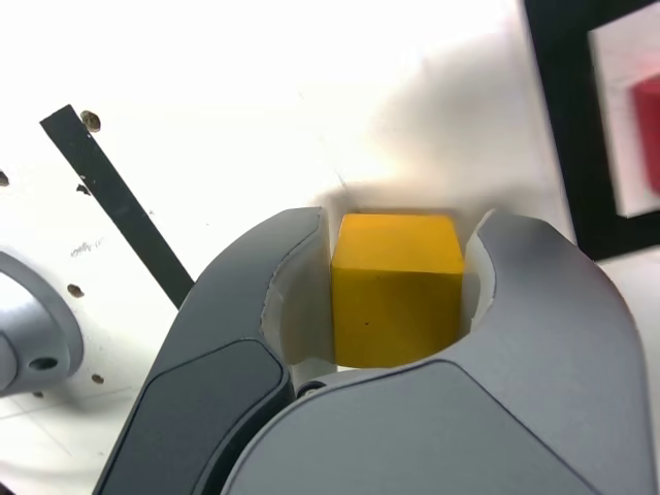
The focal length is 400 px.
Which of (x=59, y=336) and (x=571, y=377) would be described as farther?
(x=59, y=336)

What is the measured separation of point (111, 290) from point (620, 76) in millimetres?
244

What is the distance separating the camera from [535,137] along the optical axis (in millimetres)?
146

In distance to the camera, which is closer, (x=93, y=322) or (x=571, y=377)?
(x=571, y=377)

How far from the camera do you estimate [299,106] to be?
15.4cm

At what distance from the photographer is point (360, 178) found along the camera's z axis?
0.540 feet

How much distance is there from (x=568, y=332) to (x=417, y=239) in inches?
2.80

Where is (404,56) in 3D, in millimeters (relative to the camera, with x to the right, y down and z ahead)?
(27, -67, 140)

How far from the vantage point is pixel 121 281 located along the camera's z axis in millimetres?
213

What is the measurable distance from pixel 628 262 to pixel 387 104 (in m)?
0.118

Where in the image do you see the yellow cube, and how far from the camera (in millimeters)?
(397, 305), 121 millimeters

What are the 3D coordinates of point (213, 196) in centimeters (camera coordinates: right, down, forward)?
(-5.0, -2.3, 17.9)

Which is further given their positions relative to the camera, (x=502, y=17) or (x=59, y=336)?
(x=59, y=336)

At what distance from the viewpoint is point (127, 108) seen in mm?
166

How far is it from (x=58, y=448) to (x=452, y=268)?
13.50 inches

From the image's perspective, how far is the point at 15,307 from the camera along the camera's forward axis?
21.4 centimetres

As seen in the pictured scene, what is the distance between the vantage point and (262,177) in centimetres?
17.1

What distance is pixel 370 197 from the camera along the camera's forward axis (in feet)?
0.550
